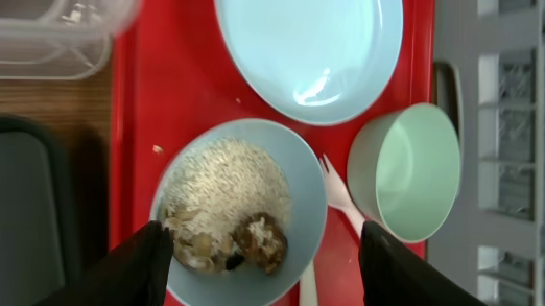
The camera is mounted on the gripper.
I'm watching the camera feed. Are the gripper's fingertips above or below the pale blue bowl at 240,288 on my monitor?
In the picture, the gripper's fingertips are above the pale blue bowl at 240,288.
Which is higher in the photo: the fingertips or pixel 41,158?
Pixel 41,158 is higher in the photo.
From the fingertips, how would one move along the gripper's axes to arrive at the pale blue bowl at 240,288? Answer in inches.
In gripper coordinates, the offset from the fingertips to the pale blue bowl at 240,288 is 0.6 inches left, 4.9 inches down and 3.1 inches forward.
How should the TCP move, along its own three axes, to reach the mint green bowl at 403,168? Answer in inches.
The TCP reaches the mint green bowl at 403,168 after a tool-frame translation of 5.5 inches right, 4.9 inches down and 8.5 inches forward.
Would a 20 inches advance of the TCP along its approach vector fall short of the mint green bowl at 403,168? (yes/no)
No
